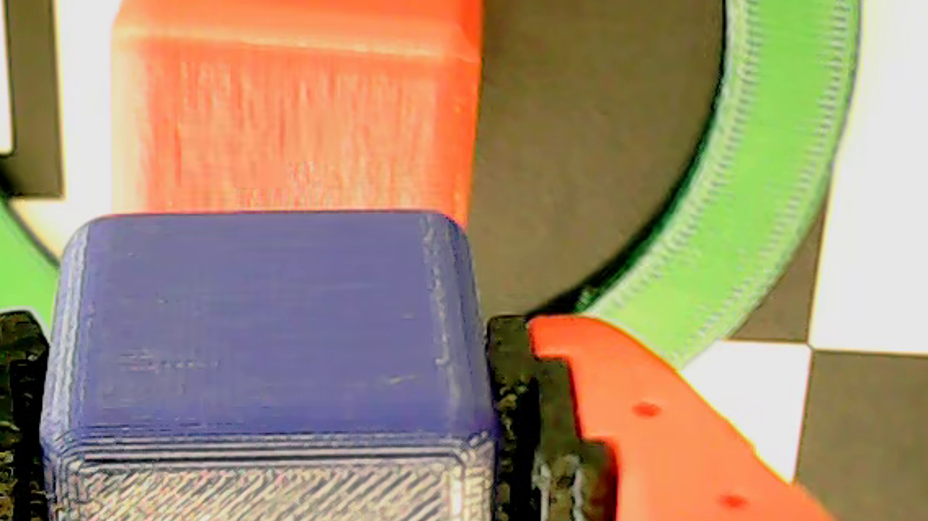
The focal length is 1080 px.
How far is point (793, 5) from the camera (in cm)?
9.2
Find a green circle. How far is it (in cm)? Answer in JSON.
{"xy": [770, 165], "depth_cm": 9.8}
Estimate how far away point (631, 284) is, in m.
0.103
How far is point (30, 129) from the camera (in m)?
0.099
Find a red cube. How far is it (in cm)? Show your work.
Position in the image: (298, 84)
Edge pixels: (112, 76), (478, 90)
Size in pixels = sqrt((478 - 112)**2 + (90 - 76)**2) = 366 px
Actual size ~ 3.0 cm
Depth = focal length * actual size / size in pixels = 1080 * 3.0 / 366 = 8.9 cm
